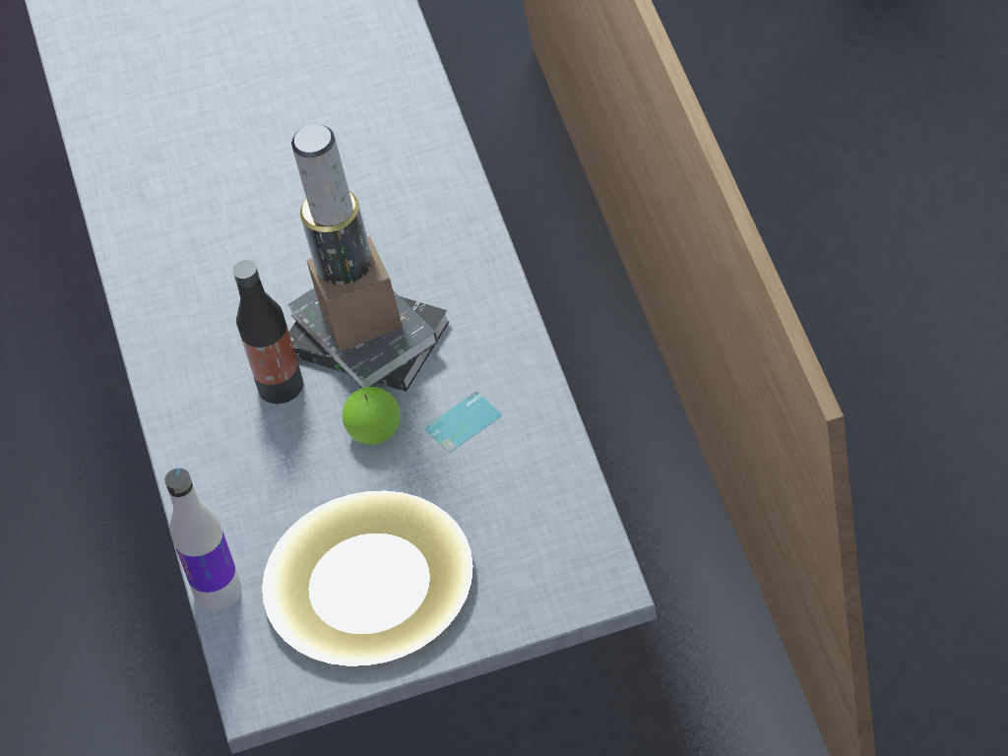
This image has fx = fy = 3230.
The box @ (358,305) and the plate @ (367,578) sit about 1.2 ft from each other.
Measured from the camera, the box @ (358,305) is 13.3 ft away.
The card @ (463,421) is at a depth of 13.4 ft.
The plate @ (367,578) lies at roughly 12.9 ft from the camera.
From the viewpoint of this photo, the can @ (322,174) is 12.8 ft away.
